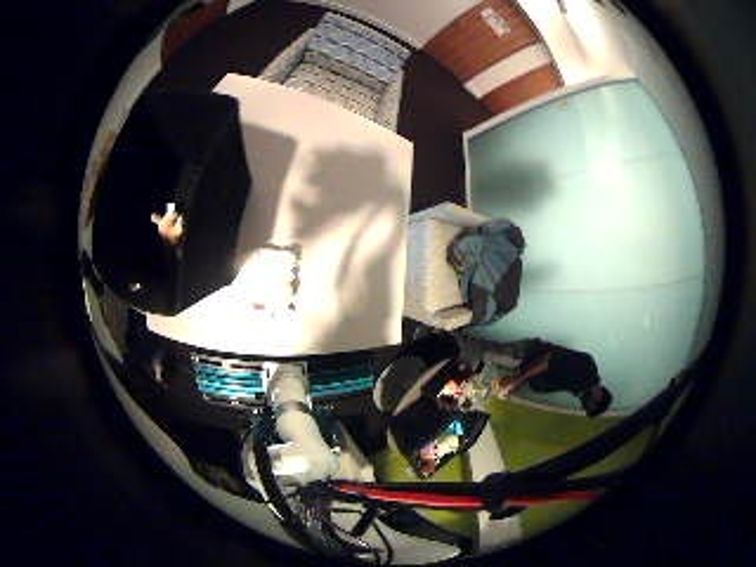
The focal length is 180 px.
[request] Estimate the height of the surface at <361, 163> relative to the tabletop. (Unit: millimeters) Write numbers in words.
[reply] zero millimetres
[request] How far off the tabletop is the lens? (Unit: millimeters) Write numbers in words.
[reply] five hundred one millimetres
